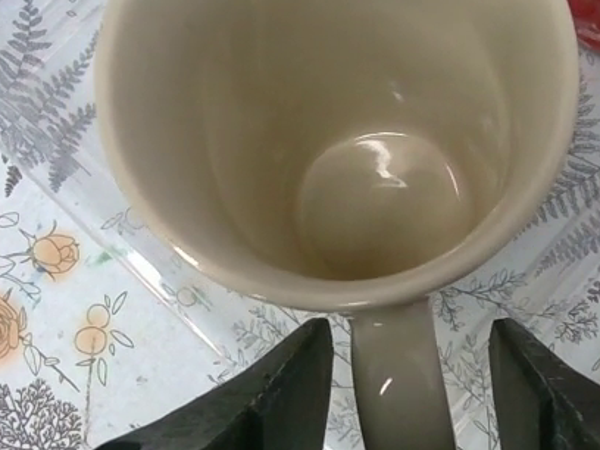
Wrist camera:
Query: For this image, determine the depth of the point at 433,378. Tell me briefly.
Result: The point at 433,378 is at a depth of 12.0 cm.
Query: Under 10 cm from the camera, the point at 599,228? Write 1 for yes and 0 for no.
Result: 0
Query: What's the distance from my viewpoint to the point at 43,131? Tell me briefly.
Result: The depth at the point at 43,131 is 28.9 cm.
